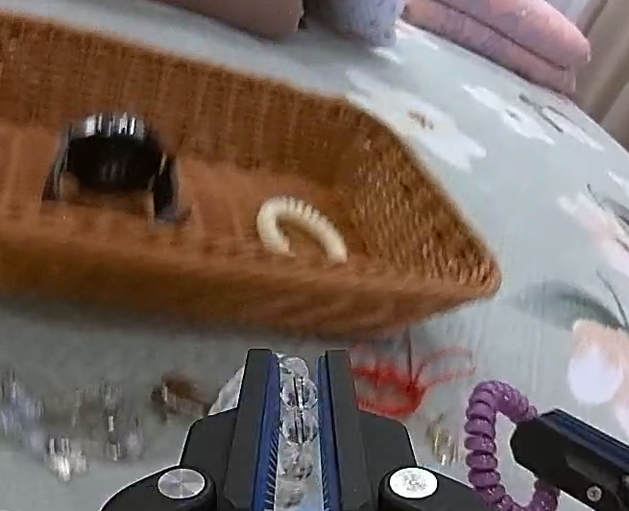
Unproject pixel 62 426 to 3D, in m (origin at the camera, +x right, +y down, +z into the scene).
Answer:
(-0.092, 0.064, 0.198)

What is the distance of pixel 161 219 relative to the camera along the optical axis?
0.254m

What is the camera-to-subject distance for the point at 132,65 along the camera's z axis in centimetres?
32.7

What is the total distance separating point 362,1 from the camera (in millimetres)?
764

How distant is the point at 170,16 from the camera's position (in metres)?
0.598

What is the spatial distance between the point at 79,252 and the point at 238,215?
14.9cm

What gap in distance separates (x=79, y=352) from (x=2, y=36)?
191 mm

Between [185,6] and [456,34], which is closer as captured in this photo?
[185,6]

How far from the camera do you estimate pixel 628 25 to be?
195.7cm

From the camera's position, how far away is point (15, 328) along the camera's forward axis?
220mm

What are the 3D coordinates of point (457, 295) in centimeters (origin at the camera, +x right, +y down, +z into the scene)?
(6.7, 1.9, 27.2)

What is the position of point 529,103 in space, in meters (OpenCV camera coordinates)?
(0.474, -0.328, 1.212)

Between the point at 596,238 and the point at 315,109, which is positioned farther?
the point at 596,238

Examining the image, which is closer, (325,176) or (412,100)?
(325,176)

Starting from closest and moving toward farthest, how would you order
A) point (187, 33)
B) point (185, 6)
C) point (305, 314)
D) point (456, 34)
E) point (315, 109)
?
point (305, 314)
point (315, 109)
point (187, 33)
point (185, 6)
point (456, 34)

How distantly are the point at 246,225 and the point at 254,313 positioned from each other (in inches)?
2.98

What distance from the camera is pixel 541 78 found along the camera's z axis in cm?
149.6

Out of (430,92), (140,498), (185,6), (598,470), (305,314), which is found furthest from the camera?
(430,92)

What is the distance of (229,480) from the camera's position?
8.3 centimetres

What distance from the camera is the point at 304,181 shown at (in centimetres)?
40.1

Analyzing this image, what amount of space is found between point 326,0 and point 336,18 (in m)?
0.033

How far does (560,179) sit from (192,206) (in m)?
0.642

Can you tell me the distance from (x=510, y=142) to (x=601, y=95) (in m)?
1.571
